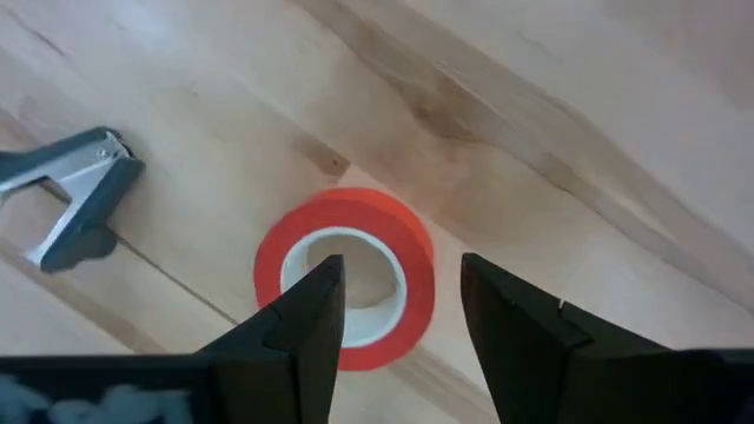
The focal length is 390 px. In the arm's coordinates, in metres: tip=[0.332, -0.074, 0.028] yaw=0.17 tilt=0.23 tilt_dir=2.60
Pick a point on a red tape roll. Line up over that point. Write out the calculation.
Red tape roll: at (357, 212)
Going straight down, the gripper lands at: (416, 261)
Offset right in the image ≈ -0.019 m
Offset up in the image ≈ 0.015 m
Image right, in the arm's axes = (cos(yaw), sin(yaw)) = (cos(0.17), sin(0.17)) = (0.986, 0.169)
Image up, in the arm's axes = (-sin(yaw), cos(yaw)) = (-0.169, 0.986)
Move = offset right · image right + offset up · image up = -0.019 · (0.986, 0.169) + 0.015 · (-0.169, 0.986) = (-0.021, 0.012) m
Target = tip + move = (0.332, -0.074) + (-0.021, 0.012) = (0.311, -0.062) m
Length of the move = √((-0.021)² + 0.012²) = 0.024 m
Already lined up (within 0.02 m)? 0.024 ≥ 0.02, so no
